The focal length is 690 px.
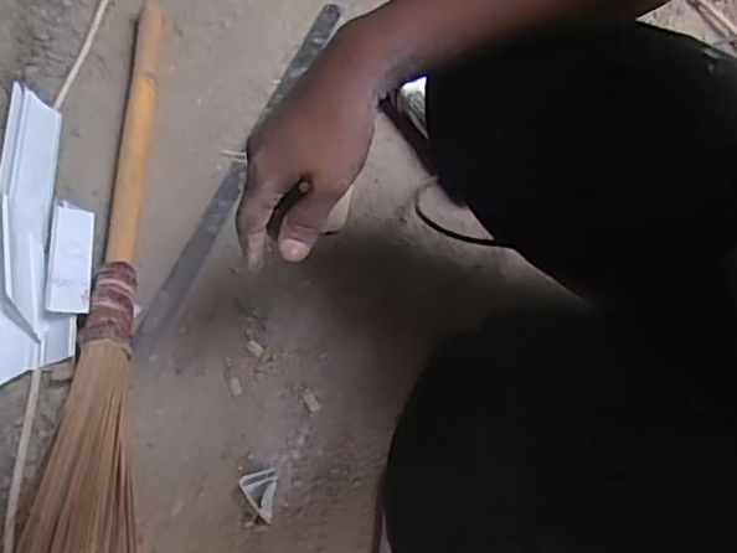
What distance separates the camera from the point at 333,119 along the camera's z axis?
442 millimetres

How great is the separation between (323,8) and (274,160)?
0.63m

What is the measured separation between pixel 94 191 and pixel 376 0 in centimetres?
49.4

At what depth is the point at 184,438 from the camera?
71.1cm

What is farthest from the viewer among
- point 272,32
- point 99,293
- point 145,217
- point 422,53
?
point 272,32

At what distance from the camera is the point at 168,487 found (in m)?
0.69

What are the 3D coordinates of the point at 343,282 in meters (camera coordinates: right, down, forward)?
(-0.030, 0.006, 0.800)

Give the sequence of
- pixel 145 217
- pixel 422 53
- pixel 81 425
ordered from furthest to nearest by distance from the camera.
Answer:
pixel 145 217 → pixel 81 425 → pixel 422 53

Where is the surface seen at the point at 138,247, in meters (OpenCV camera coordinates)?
(-0.273, -0.035, 0.817)

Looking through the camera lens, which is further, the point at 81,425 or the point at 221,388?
the point at 221,388

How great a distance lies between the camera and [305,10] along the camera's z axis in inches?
39.51

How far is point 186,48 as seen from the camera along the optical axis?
0.95 m

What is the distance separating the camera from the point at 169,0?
3.247 feet

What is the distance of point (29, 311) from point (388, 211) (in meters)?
0.42

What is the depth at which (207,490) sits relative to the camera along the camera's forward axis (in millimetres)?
688

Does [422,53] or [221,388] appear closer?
[422,53]

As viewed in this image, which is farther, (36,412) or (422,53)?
(36,412)

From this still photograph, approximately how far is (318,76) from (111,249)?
1.469ft

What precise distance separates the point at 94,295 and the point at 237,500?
262 mm

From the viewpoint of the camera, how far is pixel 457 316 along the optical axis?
784 millimetres

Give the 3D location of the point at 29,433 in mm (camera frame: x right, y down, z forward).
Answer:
(-344, 159, 698)

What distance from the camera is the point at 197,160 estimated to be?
34.40 inches

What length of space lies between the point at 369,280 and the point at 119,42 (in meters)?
0.50
